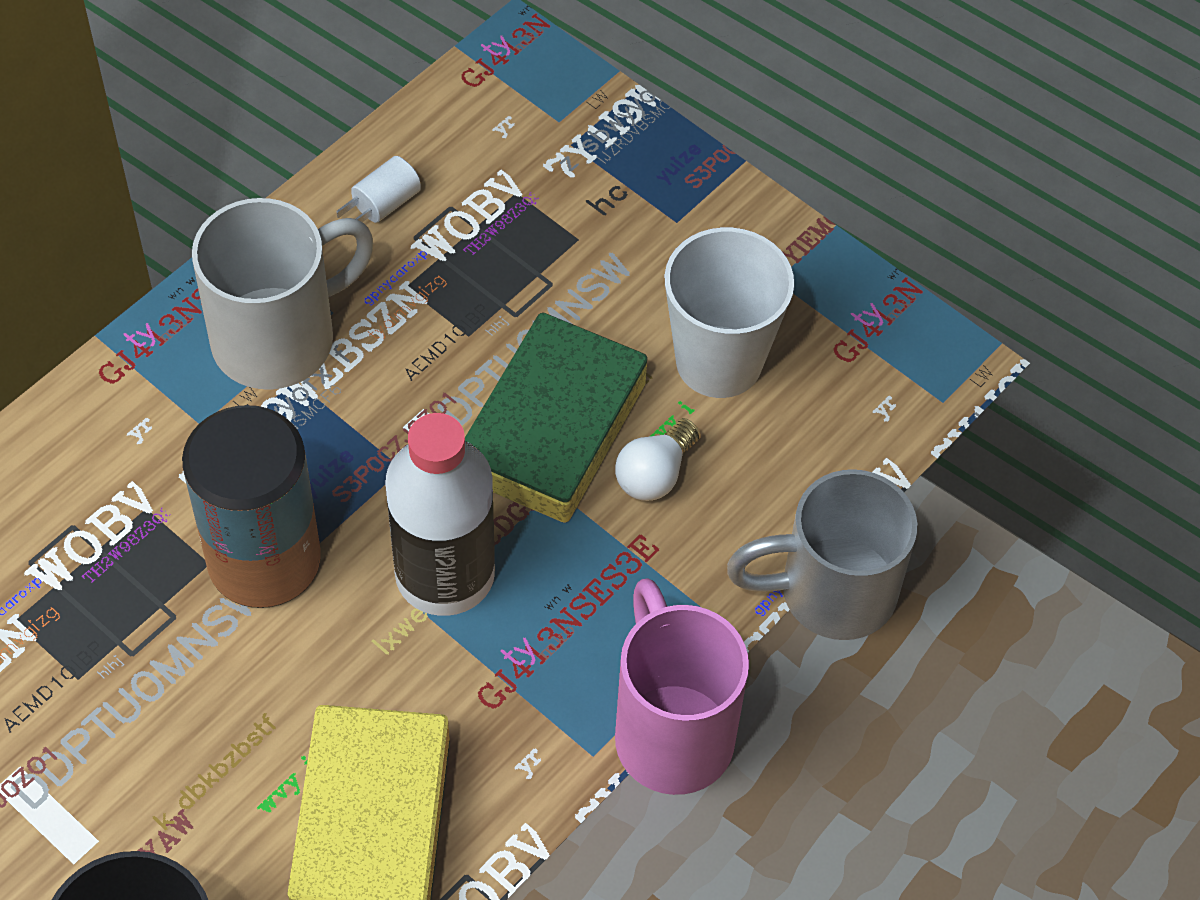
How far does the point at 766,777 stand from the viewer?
51.95 inches

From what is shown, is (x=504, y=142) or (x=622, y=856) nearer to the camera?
(x=622, y=856)

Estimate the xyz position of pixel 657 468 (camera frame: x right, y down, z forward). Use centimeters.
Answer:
(3.4, 1.1, 138.0)

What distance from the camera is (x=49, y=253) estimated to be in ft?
6.093

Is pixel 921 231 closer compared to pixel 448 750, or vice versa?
pixel 448 750

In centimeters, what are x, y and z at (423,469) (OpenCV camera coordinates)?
(-9.3, 1.0, 125.5)

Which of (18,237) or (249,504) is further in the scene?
(18,237)

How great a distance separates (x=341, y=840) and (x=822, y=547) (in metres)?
0.335

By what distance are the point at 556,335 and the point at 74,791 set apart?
1.277 feet

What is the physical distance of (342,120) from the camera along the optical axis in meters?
2.374

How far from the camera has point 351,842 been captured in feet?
4.125

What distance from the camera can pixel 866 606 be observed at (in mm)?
1331

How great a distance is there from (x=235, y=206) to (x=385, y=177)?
0.423ft

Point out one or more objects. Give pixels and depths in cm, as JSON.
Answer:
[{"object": "bulb", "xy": [655, 461], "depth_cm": 138.1}, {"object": "can", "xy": [253, 505], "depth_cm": 126.4}]

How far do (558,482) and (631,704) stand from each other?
18.0cm

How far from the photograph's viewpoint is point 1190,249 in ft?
7.607

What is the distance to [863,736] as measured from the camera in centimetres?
133.4

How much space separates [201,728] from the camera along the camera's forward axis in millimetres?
1326
